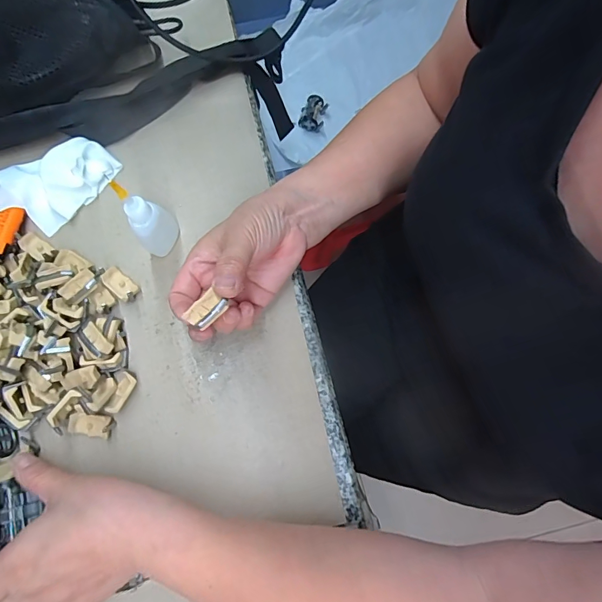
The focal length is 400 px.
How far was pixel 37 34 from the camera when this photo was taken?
1.071 ft

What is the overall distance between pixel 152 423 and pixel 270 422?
0.306 feet

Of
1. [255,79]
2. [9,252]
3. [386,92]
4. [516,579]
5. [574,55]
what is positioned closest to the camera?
[574,55]

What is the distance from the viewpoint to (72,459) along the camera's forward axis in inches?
11.86

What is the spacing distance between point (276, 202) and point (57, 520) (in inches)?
10.09

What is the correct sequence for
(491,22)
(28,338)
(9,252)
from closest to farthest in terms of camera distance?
(491,22), (28,338), (9,252)

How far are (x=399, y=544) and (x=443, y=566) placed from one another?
1.11 inches

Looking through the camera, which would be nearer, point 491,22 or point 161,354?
point 491,22

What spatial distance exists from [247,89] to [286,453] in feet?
1.094

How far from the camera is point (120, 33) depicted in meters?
0.346

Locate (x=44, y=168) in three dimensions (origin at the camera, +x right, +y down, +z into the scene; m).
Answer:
(-0.226, -0.114, 0.337)

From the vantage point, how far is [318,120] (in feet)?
2.190

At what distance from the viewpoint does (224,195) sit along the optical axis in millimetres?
361

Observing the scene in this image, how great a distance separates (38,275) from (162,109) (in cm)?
19.0

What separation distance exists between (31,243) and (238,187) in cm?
18.8

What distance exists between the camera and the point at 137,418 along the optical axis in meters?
0.309

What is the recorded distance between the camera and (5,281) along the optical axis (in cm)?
31.9

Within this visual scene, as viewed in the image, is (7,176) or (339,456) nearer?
(339,456)

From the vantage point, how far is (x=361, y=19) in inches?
28.34

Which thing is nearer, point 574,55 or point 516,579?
point 574,55

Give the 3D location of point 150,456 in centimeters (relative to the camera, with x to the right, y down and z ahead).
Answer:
(-11.9, 12.3, 30.4)

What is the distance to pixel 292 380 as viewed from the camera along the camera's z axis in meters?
0.318

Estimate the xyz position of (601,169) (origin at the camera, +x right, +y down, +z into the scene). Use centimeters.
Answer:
(12.6, -5.5, 18.0)
